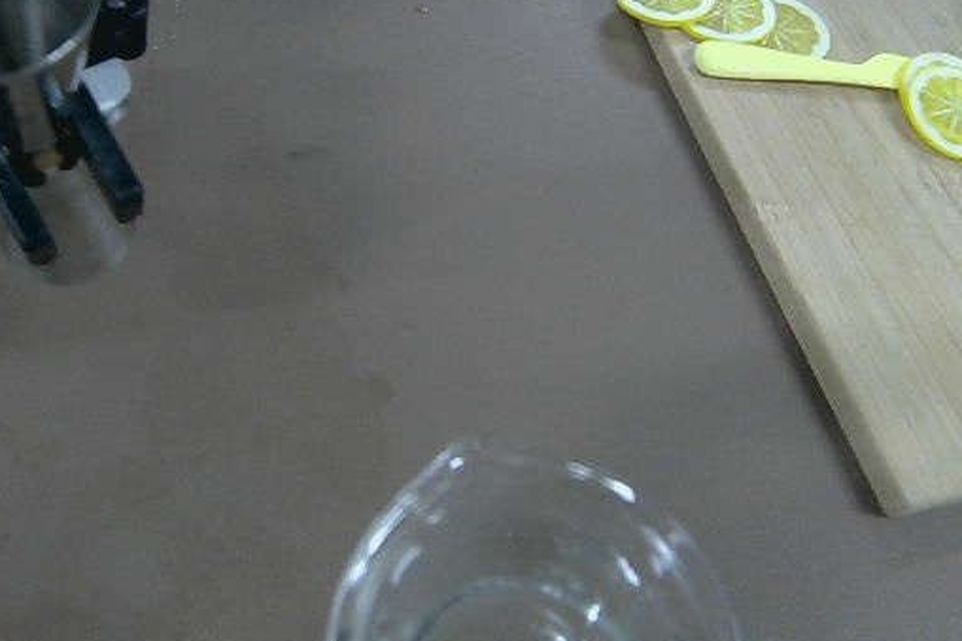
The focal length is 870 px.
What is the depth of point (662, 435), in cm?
37.4
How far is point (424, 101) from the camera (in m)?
0.47
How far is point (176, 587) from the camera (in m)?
0.32
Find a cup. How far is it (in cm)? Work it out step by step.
Position in the image: (505, 551)
Endpoints: (358, 546), (696, 546)
Span in pixels = 696 - 358 = 338 px
Actual span: about 13.5 cm
Distance from the camera = focal length * actual span / span in pixels = 870 * 13.5 / 338 = 34.7 cm
